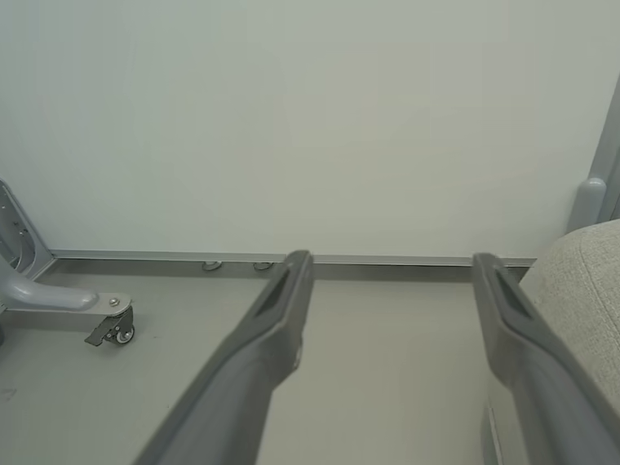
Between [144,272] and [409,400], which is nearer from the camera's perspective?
[409,400]

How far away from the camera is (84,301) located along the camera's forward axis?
70.3 centimetres

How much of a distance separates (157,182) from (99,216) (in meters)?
0.148

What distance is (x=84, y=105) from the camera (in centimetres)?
62.9

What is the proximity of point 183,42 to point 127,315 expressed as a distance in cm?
43.4

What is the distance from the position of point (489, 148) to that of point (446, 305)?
289 millimetres

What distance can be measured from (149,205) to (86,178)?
105 millimetres

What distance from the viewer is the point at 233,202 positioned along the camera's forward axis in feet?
2.244

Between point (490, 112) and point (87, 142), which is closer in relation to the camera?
point (490, 112)

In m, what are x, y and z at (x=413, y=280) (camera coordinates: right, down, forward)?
(0.197, 0.092, 0.744)

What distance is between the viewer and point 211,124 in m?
0.606

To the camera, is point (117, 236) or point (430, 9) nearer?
point (430, 9)

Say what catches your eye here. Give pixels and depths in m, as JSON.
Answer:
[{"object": "floor", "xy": [385, 394], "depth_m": 0.568}]

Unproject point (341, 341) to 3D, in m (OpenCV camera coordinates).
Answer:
(0.053, 0.179, 0.656)

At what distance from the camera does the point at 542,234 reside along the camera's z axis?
1.977 feet

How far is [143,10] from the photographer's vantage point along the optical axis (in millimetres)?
528

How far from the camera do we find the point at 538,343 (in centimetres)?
7.1

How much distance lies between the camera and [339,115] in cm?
55.8
